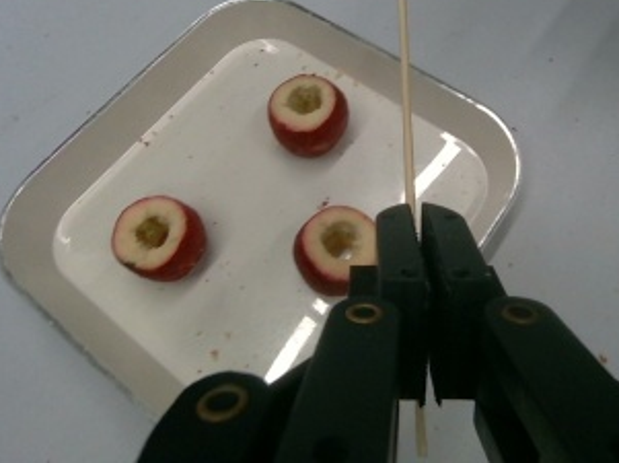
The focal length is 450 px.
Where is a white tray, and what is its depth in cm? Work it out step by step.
Position in the image: (488, 143)
Edges: (82, 351), (383, 50)
Size in pixels = √((383 - 82)² + (351 - 50)²) = 426 px
Physical size ≈ 15.1 cm
Depth = focal length × physical size / size in pixels = 450 × 15.1 / 426 = 16.0 cm
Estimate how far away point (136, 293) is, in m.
0.16
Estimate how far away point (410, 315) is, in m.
0.08
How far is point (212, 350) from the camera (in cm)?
15.4
